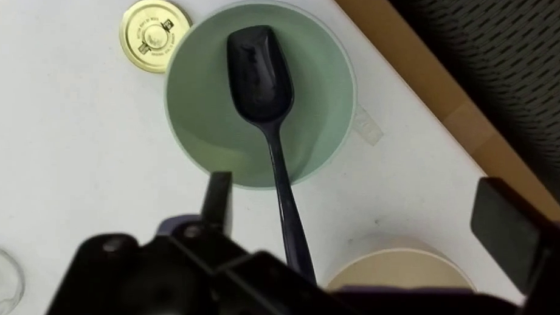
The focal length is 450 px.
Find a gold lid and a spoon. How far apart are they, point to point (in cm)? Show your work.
Gold lid: at (156, 23), depth: about 40.2 cm
Spoon: at (259, 76), depth: about 37.2 cm
Offset in the image plane: about 10.7 cm
Depth offset = 40.2 - 37.2 = 3.0 cm
Total distance = sqrt(offset in the image plane^2 + depth offset^2) = sqrt(10.7^2 + 3.0^2) = 11.1 cm
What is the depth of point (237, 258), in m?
0.10
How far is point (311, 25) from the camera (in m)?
0.34
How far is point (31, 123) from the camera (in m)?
0.44
